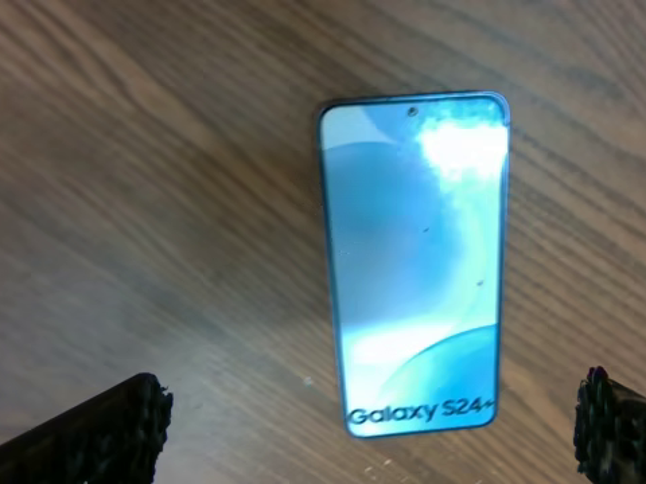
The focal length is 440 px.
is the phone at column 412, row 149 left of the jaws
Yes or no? No
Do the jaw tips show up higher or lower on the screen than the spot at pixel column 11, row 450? Higher
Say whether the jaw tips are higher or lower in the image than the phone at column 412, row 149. Lower
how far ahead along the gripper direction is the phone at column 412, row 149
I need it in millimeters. 102 mm
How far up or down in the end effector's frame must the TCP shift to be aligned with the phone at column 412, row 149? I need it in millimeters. Up 29 mm
